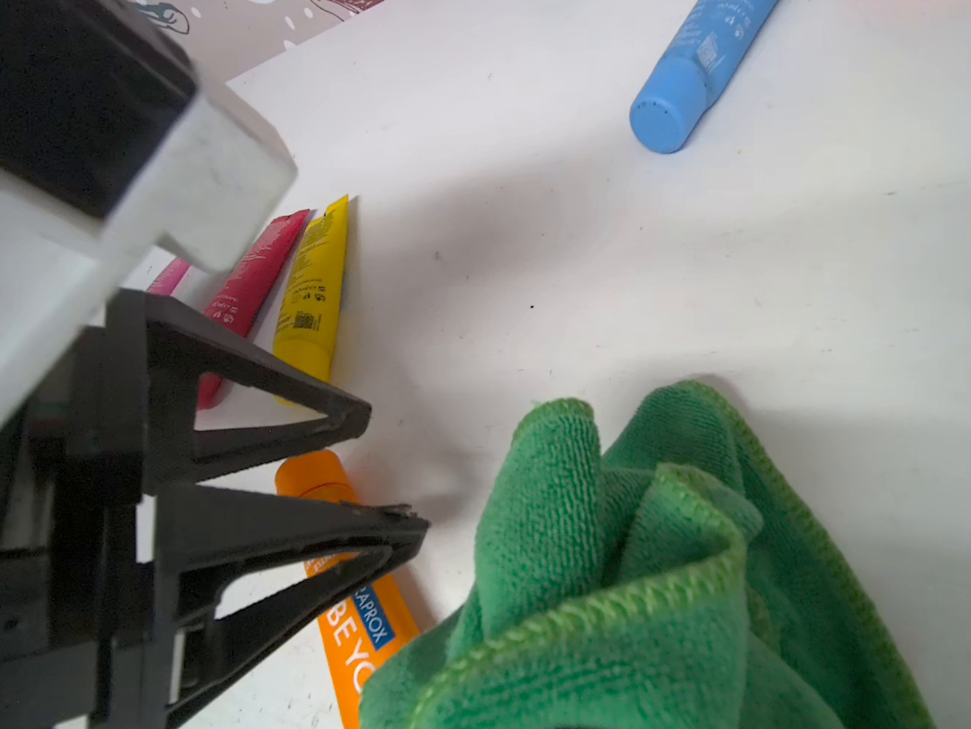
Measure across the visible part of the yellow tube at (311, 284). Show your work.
Real size ~ 2.9 cm
Edge pixels: (287, 281), (340, 289)
Size in pixels = sqrt((340 - 287)**2 + (289 - 281)**2) = 54 px
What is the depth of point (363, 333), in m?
0.241
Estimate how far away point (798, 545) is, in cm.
11.8
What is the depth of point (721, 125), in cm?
18.5
